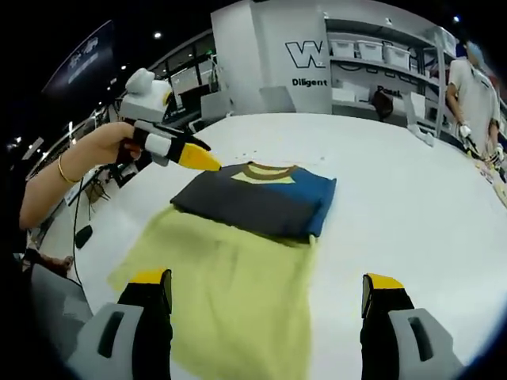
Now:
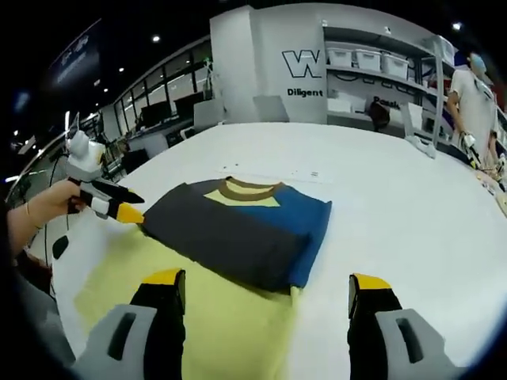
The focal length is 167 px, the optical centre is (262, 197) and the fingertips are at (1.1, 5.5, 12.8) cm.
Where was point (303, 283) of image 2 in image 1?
[318, 232]
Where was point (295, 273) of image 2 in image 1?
[311, 226]
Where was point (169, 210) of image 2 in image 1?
[201, 190]
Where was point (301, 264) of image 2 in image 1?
[315, 220]
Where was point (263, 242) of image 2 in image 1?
[285, 207]
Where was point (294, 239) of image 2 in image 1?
[308, 204]
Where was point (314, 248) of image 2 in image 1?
[323, 210]
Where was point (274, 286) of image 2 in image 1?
[296, 237]
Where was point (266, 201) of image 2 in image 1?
[284, 179]
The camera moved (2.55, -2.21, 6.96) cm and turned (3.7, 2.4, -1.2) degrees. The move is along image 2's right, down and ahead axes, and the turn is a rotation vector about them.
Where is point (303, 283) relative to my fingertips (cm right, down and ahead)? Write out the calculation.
Same point in image 1: (318, 232)
Lens distortion: too large to triangulate
Estimated depth ~ 14.9 cm
Right of the camera ~ 4.1 cm
Down from the camera ~ 8.6 cm
From the fingertips = (right, down, depth) - fingertips = (4.1, 8.6, 14.9) - (1.1, 5.5, 12.8) = (3.0, 3.1, 2.1) cm
Between the fingers? no
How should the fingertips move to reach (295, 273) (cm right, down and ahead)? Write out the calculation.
Same point in image 1: (311, 226)
Lens distortion: too large to triangulate
Estimated depth ~ 15.7 cm
Right of the camera ~ 3.3 cm
Down from the camera ~ 7.8 cm
From the fingertips = (right, down, depth) - fingertips = (3.3, 7.8, 15.7) - (1.1, 5.5, 12.8) = (2.2, 2.3, 2.9) cm
Between the fingers? no
